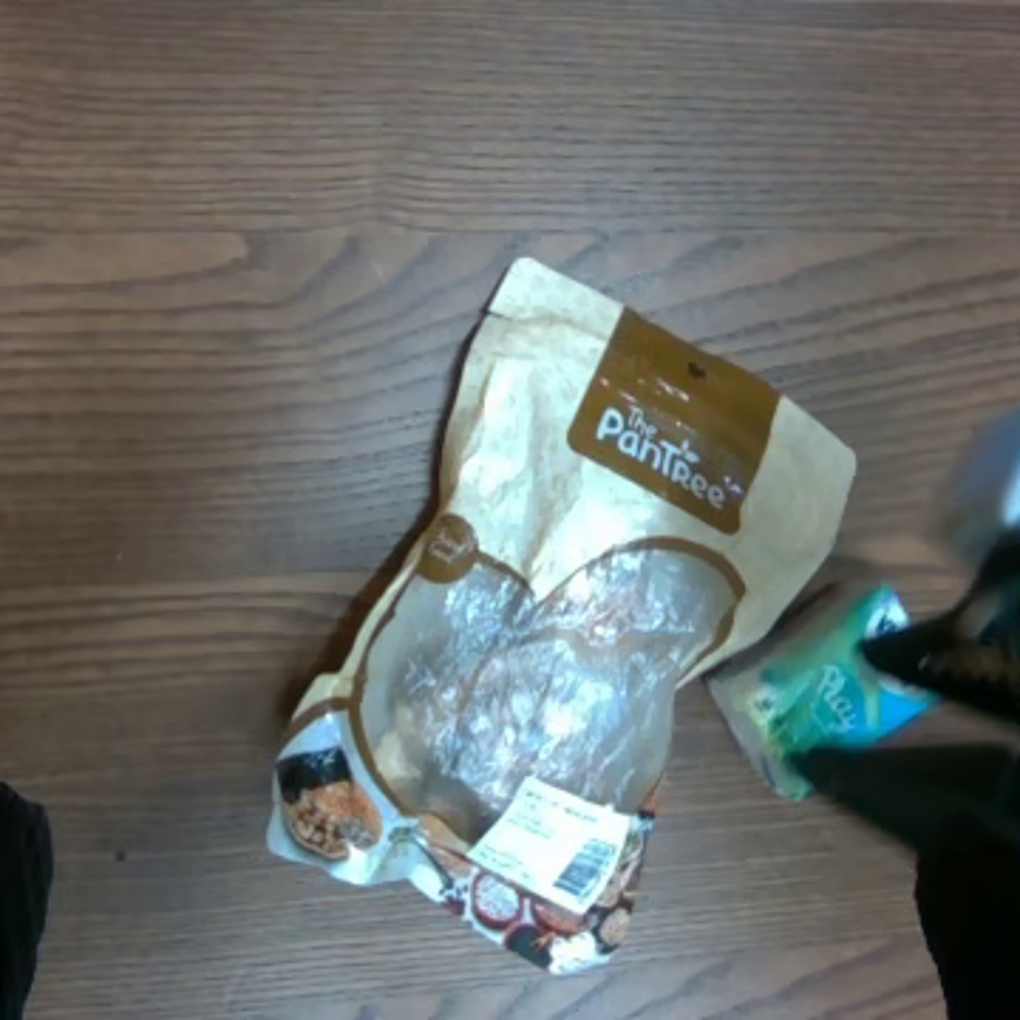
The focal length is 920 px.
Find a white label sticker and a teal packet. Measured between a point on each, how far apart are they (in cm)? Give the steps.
White label sticker: pixel (551, 848), depth ≈ 31.1 cm
Teal packet: pixel (803, 698), depth ≈ 33.0 cm
Offset across the image ≈ 10.3 cm
Depth offset = 33.0 - 31.1 = 1.9 cm
Straight-line distance = √(offset across the image² + depth offset²) = √(10.3² + 1.9²) = 10.5 cm
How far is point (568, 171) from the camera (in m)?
0.344
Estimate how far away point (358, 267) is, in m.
0.333
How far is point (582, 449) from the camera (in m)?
0.311
